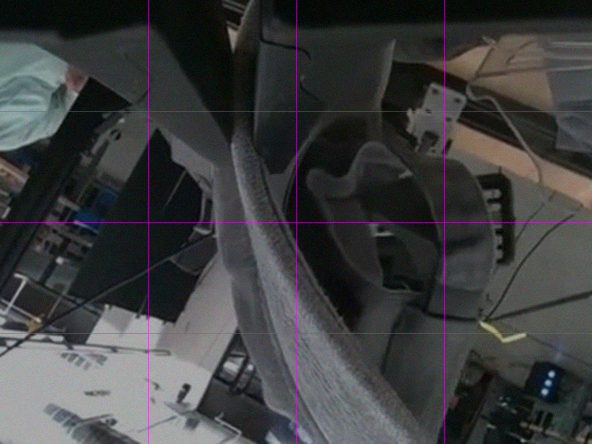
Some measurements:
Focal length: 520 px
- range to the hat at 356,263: 110 millimeters
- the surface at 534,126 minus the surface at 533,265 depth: -2880 millimeters
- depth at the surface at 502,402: 5111 millimeters
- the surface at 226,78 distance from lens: 87 millimeters
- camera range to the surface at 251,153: 93 millimeters
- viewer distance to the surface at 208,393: 5318 millimeters
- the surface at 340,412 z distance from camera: 100 millimeters
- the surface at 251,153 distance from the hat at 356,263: 34 millimeters
